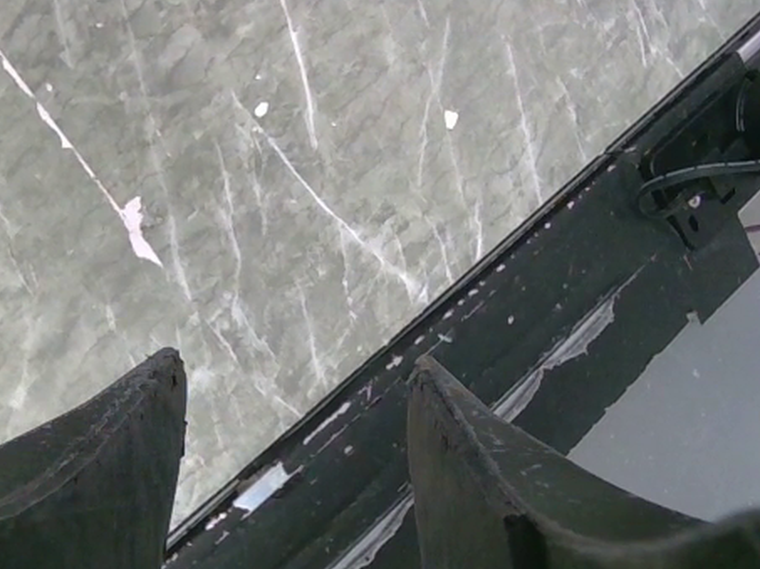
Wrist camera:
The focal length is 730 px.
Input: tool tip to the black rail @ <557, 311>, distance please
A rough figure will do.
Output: 304 mm in a straight line.
